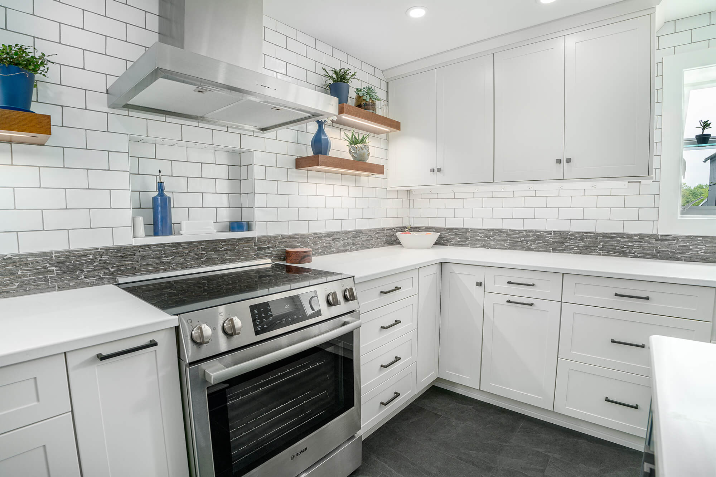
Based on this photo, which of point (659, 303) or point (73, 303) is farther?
point (659, 303)

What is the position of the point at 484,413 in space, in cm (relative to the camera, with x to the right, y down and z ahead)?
(83, 115, 236)

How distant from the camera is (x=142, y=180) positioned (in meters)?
1.88

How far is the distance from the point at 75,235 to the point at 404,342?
1.82 meters

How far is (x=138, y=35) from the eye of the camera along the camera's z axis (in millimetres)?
1742

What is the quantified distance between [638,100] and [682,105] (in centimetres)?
44

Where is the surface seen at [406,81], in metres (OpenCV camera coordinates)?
(0.42, -1.39, 3.17)

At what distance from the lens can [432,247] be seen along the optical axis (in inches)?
127

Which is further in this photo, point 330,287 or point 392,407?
point 392,407

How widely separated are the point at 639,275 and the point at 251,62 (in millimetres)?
2296

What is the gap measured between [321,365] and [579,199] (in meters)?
2.25

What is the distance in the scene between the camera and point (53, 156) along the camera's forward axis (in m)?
1.53

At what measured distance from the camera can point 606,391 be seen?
2037 mm

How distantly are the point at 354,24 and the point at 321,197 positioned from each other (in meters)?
1.19

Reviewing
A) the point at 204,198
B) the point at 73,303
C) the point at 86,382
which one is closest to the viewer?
the point at 86,382

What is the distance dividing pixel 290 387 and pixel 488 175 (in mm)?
2120

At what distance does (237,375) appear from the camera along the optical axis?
1.26 m

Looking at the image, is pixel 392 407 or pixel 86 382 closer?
pixel 86 382

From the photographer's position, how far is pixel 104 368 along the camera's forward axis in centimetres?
108

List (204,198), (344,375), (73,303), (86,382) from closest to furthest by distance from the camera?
(86,382) → (73,303) → (344,375) → (204,198)

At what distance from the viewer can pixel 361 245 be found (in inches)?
120

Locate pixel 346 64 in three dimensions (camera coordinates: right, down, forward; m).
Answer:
(-0.09, -1.38, 2.85)

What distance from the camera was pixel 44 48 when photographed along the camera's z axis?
1.50 metres
